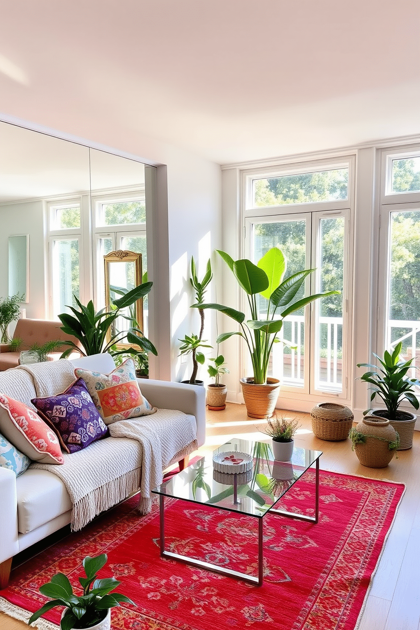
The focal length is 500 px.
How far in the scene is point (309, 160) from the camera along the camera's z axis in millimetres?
4887

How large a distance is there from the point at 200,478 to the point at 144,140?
287cm

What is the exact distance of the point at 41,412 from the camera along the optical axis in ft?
9.06

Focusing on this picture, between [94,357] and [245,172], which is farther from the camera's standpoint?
[245,172]

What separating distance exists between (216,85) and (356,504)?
2.76 m

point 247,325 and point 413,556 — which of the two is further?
point 247,325

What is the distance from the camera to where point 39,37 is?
250 cm

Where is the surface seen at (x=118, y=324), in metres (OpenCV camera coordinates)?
(-0.76, 0.08, 4.12)

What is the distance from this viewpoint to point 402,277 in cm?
456

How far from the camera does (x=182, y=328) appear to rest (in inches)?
188

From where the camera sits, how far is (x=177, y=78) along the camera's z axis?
3.03 metres

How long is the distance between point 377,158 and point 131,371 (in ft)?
9.86

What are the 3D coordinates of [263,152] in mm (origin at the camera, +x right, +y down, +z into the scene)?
(527, -1585, 4832)

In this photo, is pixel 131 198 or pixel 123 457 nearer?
pixel 123 457

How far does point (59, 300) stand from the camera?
369 centimetres

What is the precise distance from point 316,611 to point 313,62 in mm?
2795

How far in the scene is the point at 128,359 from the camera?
11.8 ft

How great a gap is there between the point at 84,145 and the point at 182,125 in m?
0.80

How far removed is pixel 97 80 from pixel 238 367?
3310 millimetres

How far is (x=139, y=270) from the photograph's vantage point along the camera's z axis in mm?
4324

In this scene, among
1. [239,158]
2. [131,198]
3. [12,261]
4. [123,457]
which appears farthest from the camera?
[239,158]

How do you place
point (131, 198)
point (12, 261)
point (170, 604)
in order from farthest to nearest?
point (131, 198)
point (12, 261)
point (170, 604)

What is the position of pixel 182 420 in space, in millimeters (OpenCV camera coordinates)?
(-185, 703, 3309)
